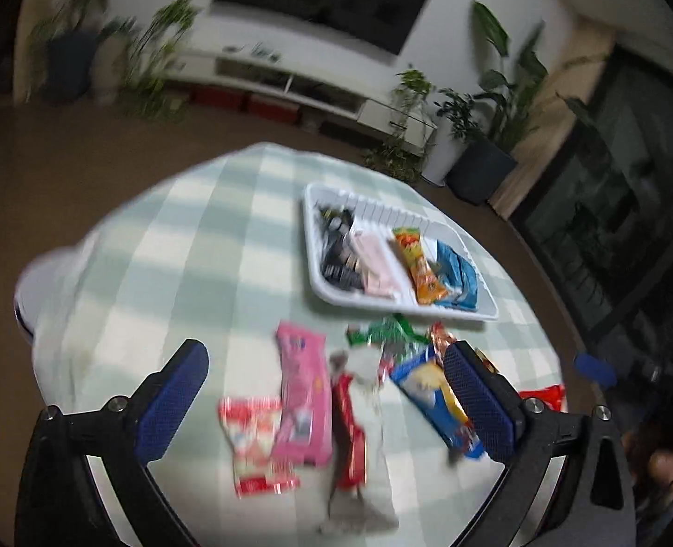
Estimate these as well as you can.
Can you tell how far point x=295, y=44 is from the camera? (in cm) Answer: 147.7cm.
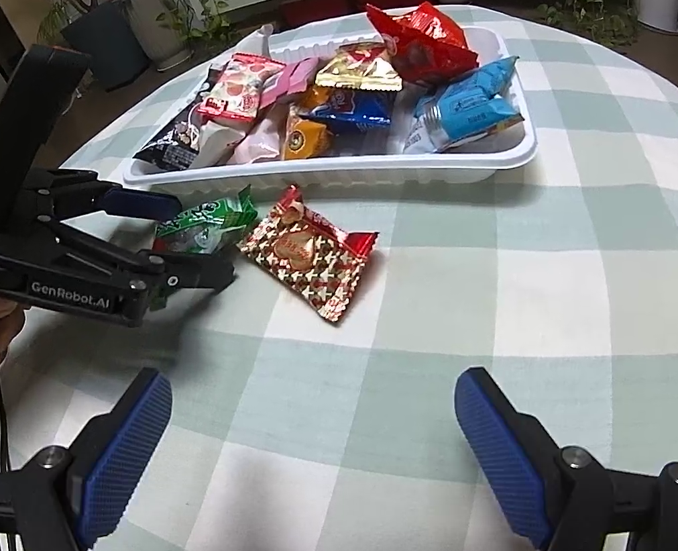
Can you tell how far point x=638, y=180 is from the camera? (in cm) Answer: 18.5cm.
